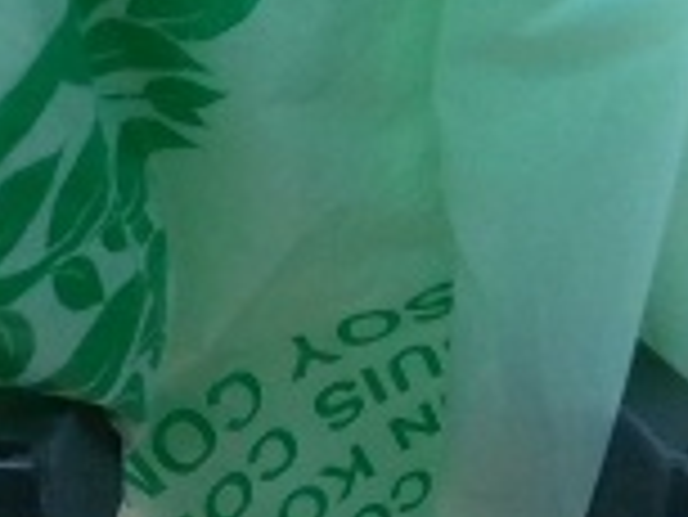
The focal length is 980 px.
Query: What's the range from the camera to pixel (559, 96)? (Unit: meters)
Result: 0.088
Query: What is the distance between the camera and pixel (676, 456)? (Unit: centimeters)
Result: 7.6
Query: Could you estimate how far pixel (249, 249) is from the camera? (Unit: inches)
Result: 4.3
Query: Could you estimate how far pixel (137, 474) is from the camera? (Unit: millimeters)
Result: 119
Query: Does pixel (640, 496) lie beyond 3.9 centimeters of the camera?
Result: Yes
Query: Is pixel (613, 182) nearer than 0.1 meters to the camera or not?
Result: Yes
